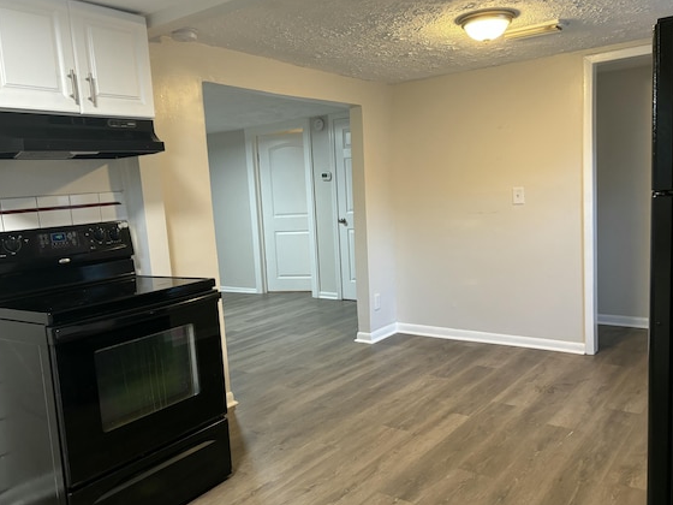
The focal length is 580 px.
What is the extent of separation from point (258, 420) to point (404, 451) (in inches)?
33.9

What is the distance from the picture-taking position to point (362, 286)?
460cm

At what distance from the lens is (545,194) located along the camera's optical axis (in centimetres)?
409

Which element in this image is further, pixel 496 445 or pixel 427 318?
pixel 427 318

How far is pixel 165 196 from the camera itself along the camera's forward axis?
9.80 feet

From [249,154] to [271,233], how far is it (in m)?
0.98

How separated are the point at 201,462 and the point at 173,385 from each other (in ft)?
1.21

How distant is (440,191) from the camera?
453 centimetres

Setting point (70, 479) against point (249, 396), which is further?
point (249, 396)

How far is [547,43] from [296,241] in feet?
12.9

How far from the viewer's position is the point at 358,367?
13.1 feet

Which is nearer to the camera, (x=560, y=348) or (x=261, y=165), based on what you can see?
(x=560, y=348)

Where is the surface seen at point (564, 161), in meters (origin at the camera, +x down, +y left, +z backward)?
(-0.62, -1.56, -3.99)

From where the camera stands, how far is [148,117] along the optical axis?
2496mm

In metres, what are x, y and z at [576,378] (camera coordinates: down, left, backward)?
(0.77, -1.48, -3.58)

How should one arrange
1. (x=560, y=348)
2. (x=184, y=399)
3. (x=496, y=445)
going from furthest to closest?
(x=560, y=348) → (x=496, y=445) → (x=184, y=399)

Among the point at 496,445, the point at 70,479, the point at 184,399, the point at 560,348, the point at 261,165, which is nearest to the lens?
the point at 70,479

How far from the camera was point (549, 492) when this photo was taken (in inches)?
91.4

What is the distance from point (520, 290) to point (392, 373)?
120cm

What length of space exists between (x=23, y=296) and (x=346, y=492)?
153cm

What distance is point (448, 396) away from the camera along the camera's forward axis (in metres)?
3.39

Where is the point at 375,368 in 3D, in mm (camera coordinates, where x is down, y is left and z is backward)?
(795, -266, -3954)

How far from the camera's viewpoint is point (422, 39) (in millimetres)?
3263
